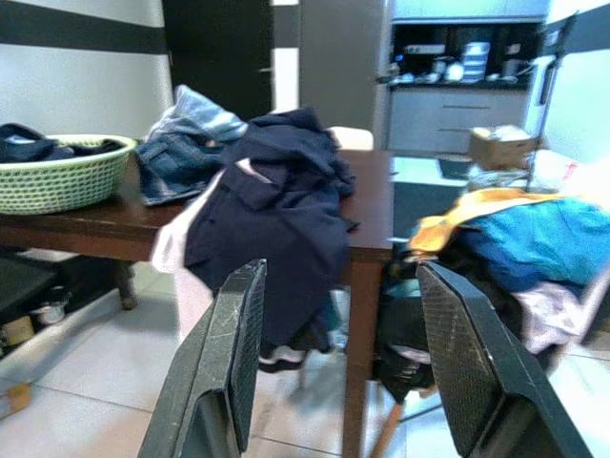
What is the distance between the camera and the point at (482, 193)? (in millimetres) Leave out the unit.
712
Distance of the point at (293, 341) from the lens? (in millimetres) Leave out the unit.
532
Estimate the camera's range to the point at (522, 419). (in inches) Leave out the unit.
2.6
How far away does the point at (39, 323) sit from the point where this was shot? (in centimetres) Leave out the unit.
133.1
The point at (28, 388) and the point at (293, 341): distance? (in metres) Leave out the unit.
1.054
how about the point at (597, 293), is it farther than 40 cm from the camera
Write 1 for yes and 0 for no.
1
